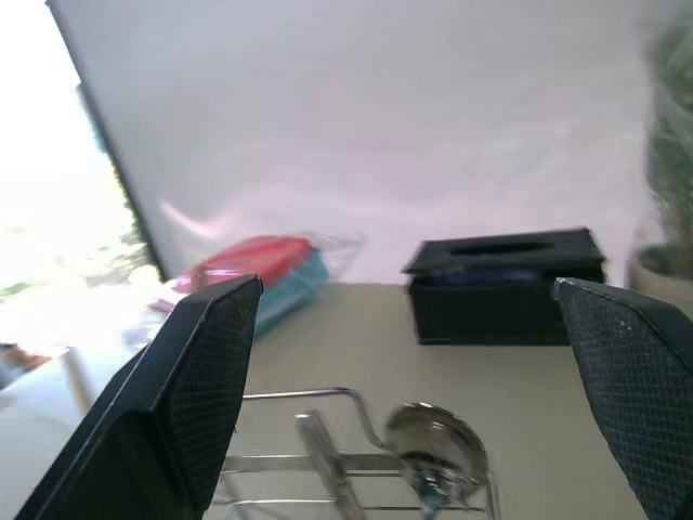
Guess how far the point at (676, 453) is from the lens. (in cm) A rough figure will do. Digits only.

6

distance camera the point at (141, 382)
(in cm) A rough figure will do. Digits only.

6

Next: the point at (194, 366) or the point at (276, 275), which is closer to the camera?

point at (194, 366)

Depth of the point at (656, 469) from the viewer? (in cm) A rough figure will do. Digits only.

7

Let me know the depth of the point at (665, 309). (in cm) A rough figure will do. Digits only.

7

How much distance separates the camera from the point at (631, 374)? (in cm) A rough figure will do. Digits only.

7

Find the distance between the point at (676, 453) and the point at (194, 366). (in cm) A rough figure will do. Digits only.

8

